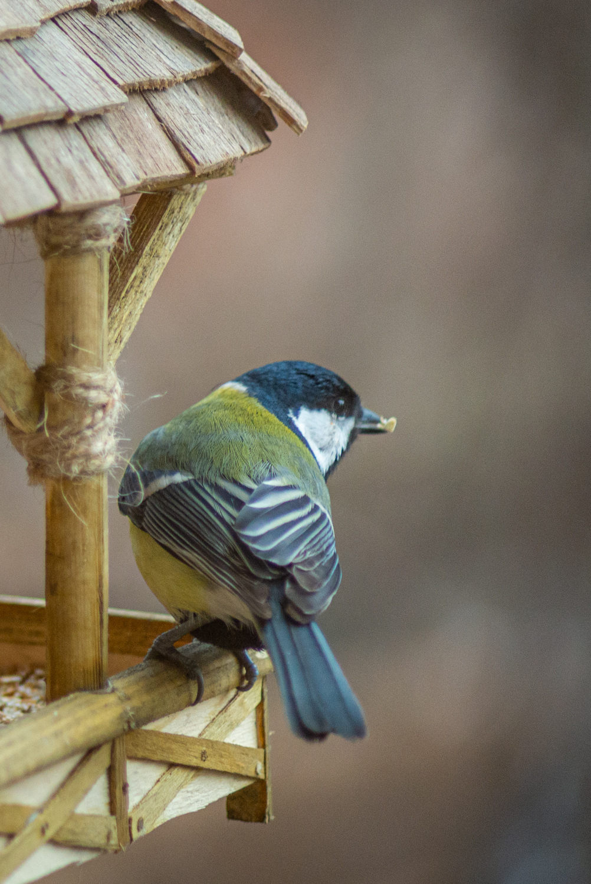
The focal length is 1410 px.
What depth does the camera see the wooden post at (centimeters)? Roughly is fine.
It's about 38 cm away.
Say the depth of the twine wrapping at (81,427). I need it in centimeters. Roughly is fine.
37 cm.
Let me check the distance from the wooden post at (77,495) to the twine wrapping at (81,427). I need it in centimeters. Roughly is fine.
Looks like 2 cm.
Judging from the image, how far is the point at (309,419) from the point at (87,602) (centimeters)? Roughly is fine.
It comes to 11 cm.
